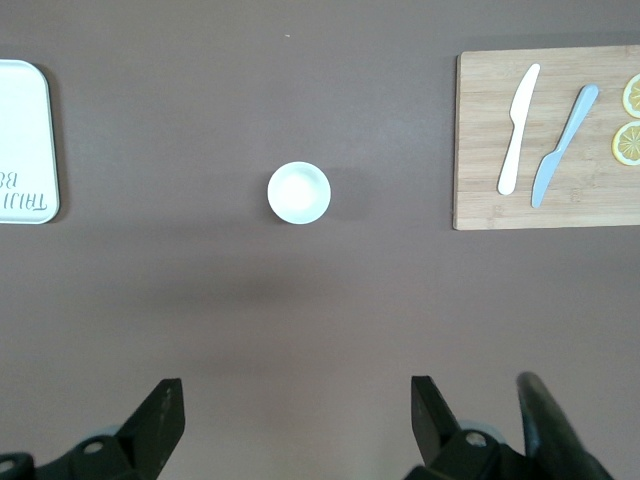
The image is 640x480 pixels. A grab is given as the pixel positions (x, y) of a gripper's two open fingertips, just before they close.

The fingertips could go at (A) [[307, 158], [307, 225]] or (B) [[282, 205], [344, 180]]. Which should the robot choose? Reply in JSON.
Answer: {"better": "A", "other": "finger_hits_object"}

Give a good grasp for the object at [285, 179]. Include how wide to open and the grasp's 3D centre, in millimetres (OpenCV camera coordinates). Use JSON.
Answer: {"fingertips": [[302, 225], [303, 157]], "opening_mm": 90, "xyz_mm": [-25, -66, 514]}

